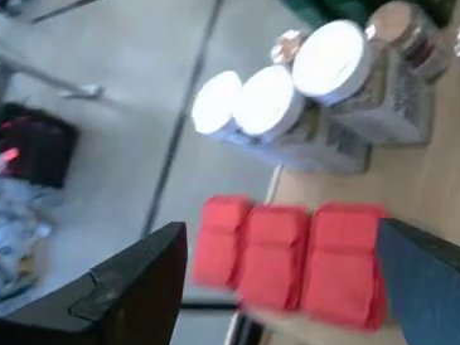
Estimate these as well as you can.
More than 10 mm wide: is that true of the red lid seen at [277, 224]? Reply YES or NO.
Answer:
YES
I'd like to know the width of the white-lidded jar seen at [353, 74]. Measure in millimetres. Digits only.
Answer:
51
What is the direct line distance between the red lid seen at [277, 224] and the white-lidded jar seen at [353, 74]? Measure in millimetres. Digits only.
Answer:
98
